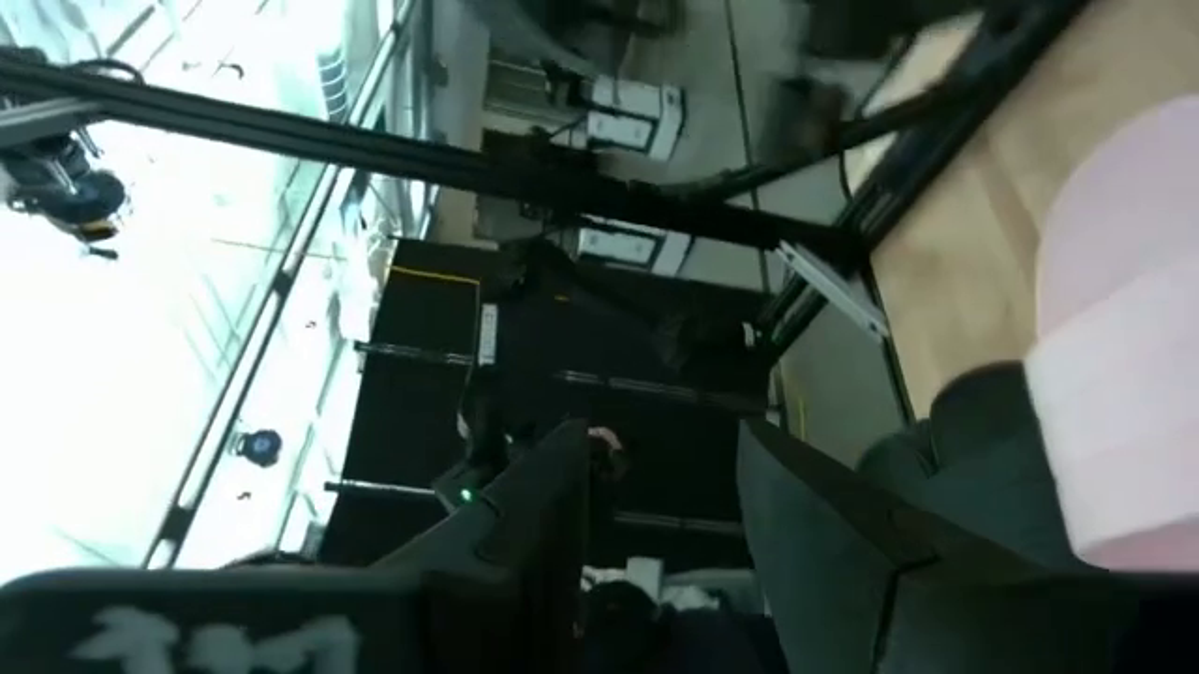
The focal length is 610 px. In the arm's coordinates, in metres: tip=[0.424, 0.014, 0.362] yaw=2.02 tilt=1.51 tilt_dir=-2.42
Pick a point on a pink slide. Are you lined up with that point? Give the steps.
Pink slide: at (1113, 358)
Going straight down, the gripper lands: right of the image
Error right in the image ~ -0.006 m
Error up in the image ~ 0.076 m
Image right, in the arm's axes = (cos(yaw), sin(yaw)) = (cos(2.02), sin(2.02)) = (-0.434, 0.901)
Image up, in the arm's axes = (-sin(yaw), cos(yaw)) = (-0.901, -0.434)
Move = error right * image right + error up * image up = -0.006 * (-0.434, 0.901) + 0.076 * (-0.901, -0.434) = (-0.066, -0.038) m
New position = tip + move = (0.424, 0.014) + (-0.066, -0.038) = (0.358, -0.024) m
Length of the move = sqrt((-0.066)**2 + (-0.038)**2) = 0.076 m
Lined up (within 0.02 m)? 0.076 >= 0.02, so no
